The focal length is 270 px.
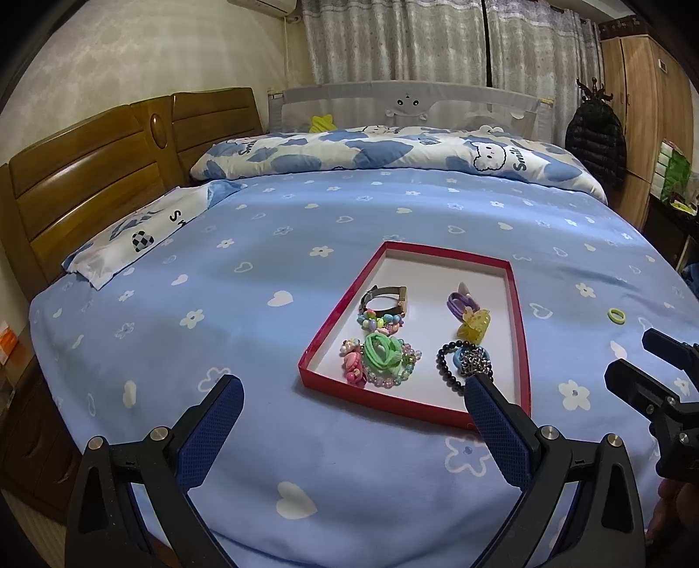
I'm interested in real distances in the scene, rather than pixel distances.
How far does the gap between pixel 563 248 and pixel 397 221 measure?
1.298ft

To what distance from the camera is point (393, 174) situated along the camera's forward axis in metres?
0.914

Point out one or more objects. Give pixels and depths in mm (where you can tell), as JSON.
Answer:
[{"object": "yellow-green hair ring", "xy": [616, 316]}, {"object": "wooden headboard", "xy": [88, 188]}, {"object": "pillow", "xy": [144, 232], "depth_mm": 619}, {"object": "black coat", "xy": [596, 142]}, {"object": "green hair tie", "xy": [382, 352]}, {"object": "folded cloud-print duvet", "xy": [393, 153], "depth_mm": 967}]

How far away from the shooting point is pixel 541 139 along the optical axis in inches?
45.94

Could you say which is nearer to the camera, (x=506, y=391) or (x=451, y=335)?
(x=506, y=391)

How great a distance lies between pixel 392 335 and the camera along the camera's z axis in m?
0.314

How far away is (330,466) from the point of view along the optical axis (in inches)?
7.71

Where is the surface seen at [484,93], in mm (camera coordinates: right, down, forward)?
(775, -1219, 1115)

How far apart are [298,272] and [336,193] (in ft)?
1.378

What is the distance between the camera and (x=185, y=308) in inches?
15.06

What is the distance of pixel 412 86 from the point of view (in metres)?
1.221

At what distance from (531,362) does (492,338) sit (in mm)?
58

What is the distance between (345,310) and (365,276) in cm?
7.8

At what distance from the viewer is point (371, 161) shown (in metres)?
0.984

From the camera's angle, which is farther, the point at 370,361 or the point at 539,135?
the point at 539,135

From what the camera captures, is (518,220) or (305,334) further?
(518,220)

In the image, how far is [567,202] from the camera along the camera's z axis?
0.738 meters

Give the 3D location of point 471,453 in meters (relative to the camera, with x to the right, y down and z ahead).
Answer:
(0.101, 0.131, 0.189)
